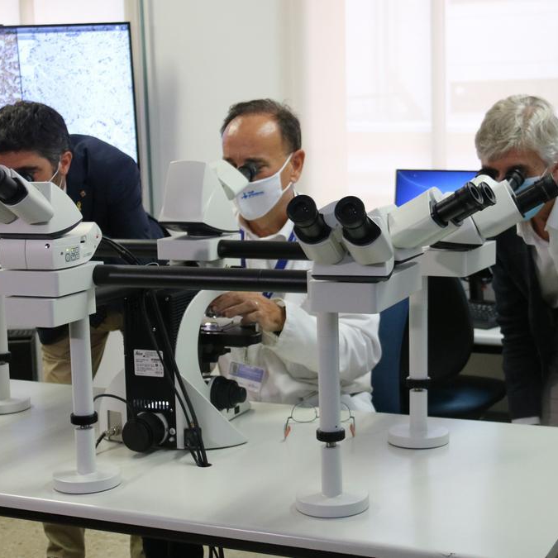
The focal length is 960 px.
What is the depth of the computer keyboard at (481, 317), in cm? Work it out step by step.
Edges: (470, 315), (497, 315)
Actual size ~ 9.9 cm
Size in the image = 497 - 470 = 27 px
Distance = focal length * actual size / size in the image = 960 * 9.9 / 27 = 352.0 cm
